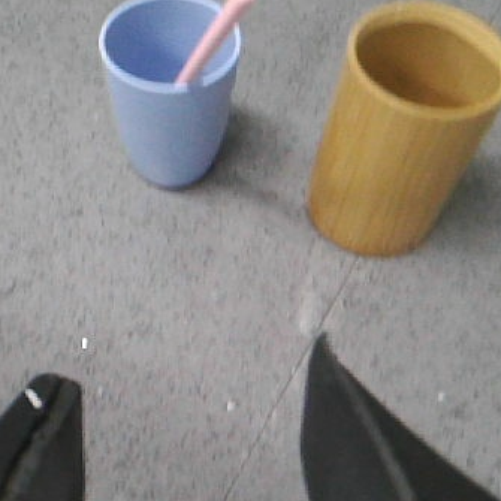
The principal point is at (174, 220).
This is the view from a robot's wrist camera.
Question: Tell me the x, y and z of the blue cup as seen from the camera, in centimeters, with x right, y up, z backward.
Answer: [-0.2, 5.3, -40.7]

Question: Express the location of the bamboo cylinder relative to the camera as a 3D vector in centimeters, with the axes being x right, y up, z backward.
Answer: [14.2, 7.9, -41.6]

